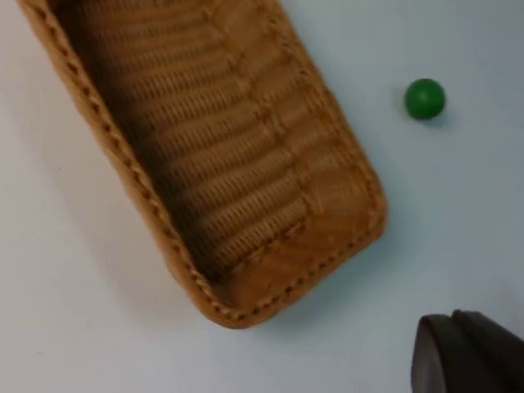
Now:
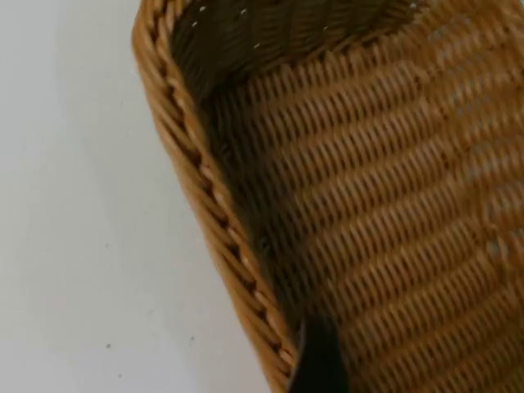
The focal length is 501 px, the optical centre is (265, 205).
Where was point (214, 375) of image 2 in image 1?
[97, 193]
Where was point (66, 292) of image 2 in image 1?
out of view
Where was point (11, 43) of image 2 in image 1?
out of view
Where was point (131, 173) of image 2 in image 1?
[26, 58]
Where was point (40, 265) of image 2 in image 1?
out of view
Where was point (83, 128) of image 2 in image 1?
out of view
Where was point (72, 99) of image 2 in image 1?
out of view
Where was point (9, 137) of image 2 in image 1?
out of view
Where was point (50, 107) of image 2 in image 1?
out of view
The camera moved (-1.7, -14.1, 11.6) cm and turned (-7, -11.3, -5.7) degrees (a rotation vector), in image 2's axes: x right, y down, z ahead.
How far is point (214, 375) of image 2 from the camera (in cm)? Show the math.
Match in image 1: (97, 193)
Lens distortion: small
Corrected for the turn = (97, 193) rotated by (7, 11.3, 5.7) degrees = (205, 122)
Parallax in y = 122 - 375 = -253 px
Pixels from centre = 122 - 205 = -83 px
Depth = (focal length × move down - pixels from centre × move ahead) / parallax = (501 × (-14.1) - (-83) × 11.6) / (-253) = (-7064.1 - (-962.8)) / (-253) = -6101.3 / (-253) = 24.1 cm
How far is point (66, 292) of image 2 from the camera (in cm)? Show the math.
Match in image 1: out of view, so can't triangulate
Depth by eye ≈ 22.5 cm
